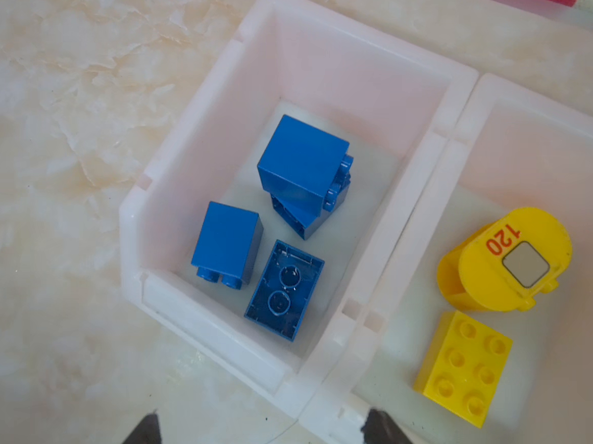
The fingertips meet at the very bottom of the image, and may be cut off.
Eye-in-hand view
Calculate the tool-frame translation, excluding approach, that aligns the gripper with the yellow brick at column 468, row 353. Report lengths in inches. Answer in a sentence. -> It's 4.5 in to the right and 2.0 in down in the gripper's frame.
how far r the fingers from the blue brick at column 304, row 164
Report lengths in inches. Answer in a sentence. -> I'd put it at 4.8 in.
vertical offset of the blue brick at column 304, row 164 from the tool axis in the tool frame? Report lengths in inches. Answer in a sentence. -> For the arm to point straight at the blue brick at column 304, row 164, its up/down shift in the gripper frame is 1.5 in up.
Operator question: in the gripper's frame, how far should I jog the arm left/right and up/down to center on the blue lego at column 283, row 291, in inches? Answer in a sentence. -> The alignment correction needed for the blue lego at column 283, row 291 in the gripper's own frame is 0.6 in to the right and 1.2 in down.
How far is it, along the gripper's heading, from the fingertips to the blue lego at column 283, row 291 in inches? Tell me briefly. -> 4.2 in or so.
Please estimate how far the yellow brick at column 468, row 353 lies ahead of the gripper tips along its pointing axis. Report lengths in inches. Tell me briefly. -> Around 3.1 in forward.
